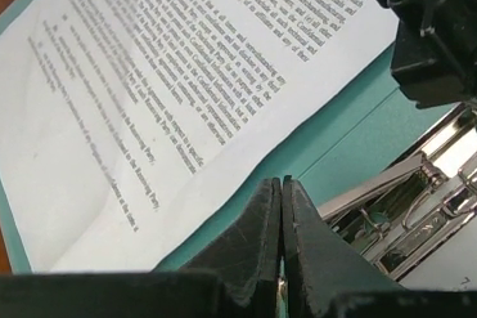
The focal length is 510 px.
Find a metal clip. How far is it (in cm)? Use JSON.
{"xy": [409, 209], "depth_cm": 16.7}
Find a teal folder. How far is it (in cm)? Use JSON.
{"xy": [360, 131], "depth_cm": 18.9}
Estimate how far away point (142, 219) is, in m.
0.220
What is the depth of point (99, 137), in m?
0.252
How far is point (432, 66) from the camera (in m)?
0.071
